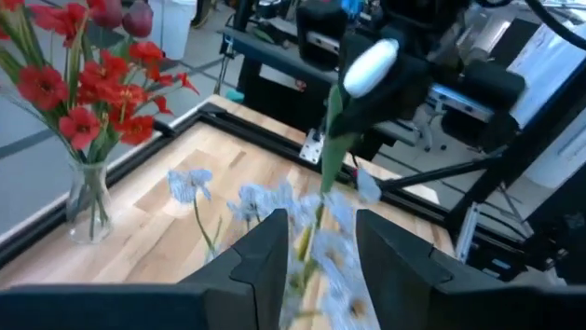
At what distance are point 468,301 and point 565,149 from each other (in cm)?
469.6

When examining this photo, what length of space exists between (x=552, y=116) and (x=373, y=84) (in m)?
0.627

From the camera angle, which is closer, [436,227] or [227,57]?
[436,227]

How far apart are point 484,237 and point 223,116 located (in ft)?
2.559

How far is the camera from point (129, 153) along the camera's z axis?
597 millimetres

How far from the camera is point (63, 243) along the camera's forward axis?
424mm

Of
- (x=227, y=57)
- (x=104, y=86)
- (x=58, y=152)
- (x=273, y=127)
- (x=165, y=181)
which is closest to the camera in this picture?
(x=104, y=86)

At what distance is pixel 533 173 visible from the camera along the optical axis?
12.264 feet

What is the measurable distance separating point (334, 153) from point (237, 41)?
951 mm

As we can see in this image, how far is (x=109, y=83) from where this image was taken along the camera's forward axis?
1.031 ft

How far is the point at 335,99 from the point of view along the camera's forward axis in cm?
21.0

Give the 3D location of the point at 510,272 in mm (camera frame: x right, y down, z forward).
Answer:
(593, 294, 805)

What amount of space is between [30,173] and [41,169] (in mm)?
53

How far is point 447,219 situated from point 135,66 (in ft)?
2.581

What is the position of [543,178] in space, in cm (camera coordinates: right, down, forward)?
(308.9, 16.6, 364.3)

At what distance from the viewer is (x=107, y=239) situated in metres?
0.452

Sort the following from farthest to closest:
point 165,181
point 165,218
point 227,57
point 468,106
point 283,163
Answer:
point 227,57 → point 283,163 → point 165,181 → point 165,218 → point 468,106

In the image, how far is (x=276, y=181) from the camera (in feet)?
2.332

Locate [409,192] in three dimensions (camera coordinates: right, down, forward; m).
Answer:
(0.330, 0.078, 0.849)

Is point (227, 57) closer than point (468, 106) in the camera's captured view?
No

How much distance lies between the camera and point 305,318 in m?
0.460

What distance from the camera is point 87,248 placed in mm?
430

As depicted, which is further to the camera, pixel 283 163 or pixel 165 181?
pixel 283 163
